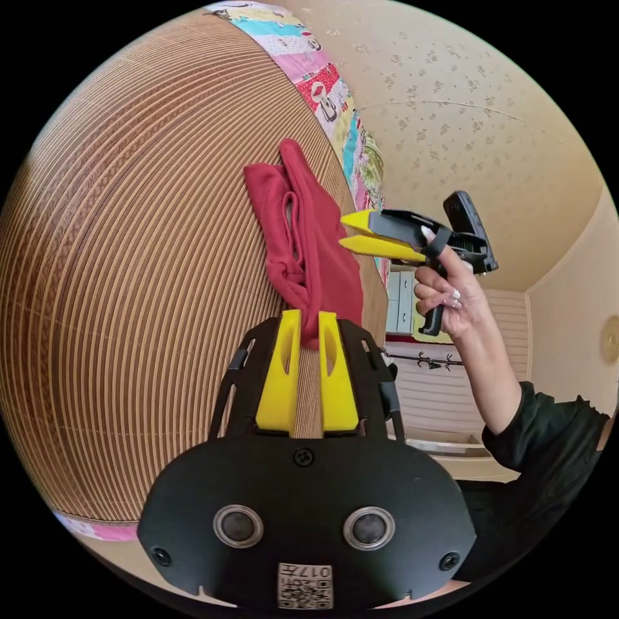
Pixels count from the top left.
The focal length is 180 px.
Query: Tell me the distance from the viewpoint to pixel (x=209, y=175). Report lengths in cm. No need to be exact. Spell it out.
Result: Seventeen centimetres
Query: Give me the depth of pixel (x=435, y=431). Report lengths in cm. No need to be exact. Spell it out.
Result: Two hundred twenty-six centimetres
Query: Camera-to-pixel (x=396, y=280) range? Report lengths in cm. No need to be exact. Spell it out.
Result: Two hundred sixty-eight centimetres
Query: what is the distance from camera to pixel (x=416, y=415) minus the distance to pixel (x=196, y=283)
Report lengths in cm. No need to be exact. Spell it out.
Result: Two hundred twenty-seven centimetres
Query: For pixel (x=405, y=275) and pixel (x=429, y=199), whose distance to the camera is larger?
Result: Pixel (x=405, y=275)
